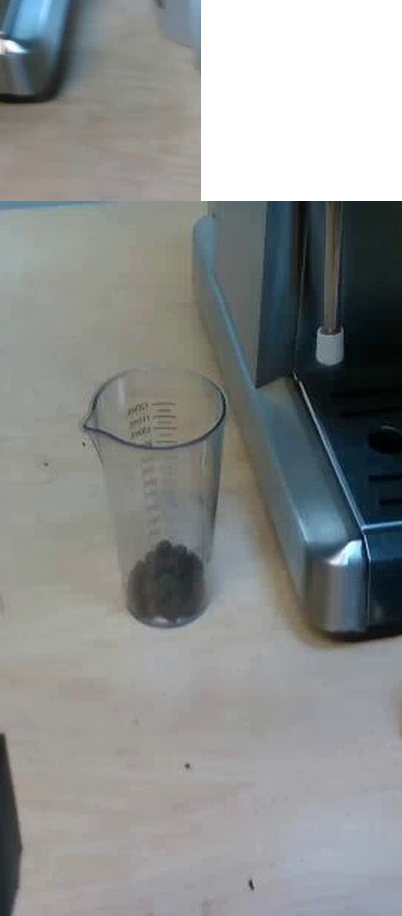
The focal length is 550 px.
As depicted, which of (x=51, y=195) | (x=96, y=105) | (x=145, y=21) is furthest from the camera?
(x=145, y=21)

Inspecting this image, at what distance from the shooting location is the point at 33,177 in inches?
14.58

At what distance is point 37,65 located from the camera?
38.2 cm

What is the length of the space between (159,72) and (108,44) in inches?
1.99

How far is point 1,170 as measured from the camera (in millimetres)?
378

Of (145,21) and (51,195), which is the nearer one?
(51,195)

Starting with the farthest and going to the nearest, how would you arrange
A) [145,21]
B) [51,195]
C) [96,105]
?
[145,21], [96,105], [51,195]

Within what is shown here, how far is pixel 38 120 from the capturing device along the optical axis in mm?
398

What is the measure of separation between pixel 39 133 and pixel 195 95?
0.113 m

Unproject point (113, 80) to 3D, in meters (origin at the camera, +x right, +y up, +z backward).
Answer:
(0.010, 0.015, -0.406)

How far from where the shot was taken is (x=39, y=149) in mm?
383

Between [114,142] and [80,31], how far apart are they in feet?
0.367

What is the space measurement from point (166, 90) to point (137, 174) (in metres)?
0.069

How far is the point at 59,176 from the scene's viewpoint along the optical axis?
36.7 centimetres

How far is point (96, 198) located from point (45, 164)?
46 mm

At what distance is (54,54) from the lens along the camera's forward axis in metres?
0.402

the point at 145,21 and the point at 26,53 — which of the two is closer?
the point at 26,53

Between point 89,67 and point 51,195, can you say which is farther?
point 89,67

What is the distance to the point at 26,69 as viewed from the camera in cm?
37.9

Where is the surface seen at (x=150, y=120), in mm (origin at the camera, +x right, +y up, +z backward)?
(34, -14, -379)

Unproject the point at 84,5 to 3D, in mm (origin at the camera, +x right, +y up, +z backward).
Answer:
(-13, 80, -461)

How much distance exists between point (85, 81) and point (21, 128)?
60mm

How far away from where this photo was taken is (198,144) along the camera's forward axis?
0.361 m
